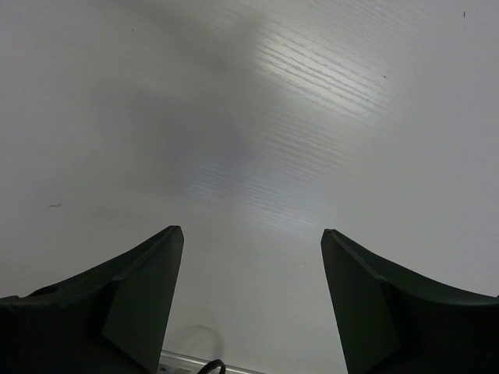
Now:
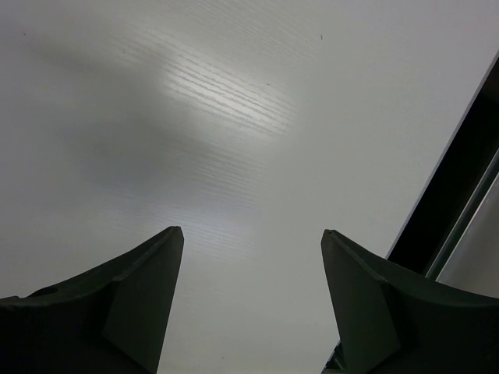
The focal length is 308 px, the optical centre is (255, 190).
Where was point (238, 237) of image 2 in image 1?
hidden
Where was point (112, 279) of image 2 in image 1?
on the gripper
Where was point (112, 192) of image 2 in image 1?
[204, 189]
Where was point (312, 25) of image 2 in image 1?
out of view
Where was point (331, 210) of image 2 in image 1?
[443, 227]
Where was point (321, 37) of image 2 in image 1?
[464, 15]
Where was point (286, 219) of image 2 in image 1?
[386, 232]
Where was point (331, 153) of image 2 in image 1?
[454, 160]
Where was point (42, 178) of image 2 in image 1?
[141, 172]
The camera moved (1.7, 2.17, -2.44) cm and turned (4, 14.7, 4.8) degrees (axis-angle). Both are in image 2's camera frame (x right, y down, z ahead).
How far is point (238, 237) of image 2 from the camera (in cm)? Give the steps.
Match in image 1: hidden, so can't triangulate
Depth by eye ≈ 31.5 cm
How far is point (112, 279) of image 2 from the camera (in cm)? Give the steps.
Match in image 1: it moves with the camera, so can't triangulate
Depth by eye ≈ 8.4 cm
